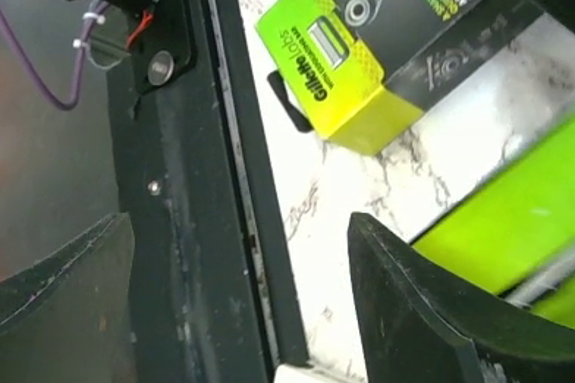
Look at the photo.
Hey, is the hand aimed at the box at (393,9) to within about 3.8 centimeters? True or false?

False

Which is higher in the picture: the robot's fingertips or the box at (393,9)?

The box at (393,9)

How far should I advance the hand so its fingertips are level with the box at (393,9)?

17 centimeters

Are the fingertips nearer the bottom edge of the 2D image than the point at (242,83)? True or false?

True

